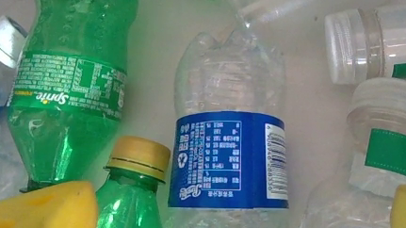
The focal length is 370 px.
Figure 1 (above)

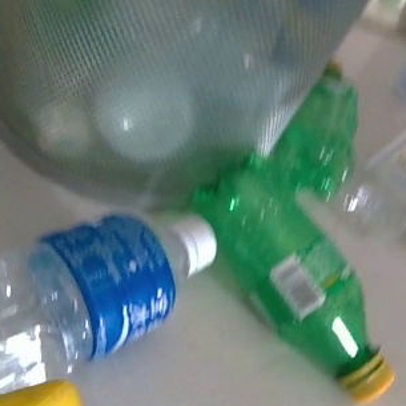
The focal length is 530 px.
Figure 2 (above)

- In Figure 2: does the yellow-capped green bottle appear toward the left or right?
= right
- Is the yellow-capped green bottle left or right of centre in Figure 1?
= left
